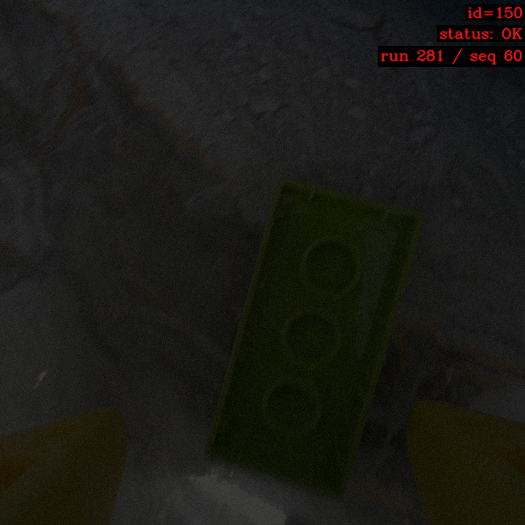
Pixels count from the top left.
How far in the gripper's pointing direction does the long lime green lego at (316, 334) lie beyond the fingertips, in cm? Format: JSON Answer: {"answer_cm": 0.9}
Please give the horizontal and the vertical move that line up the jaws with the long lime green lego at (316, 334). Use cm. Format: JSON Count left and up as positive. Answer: {"left_cm": -1.1, "up_cm": 1.8}
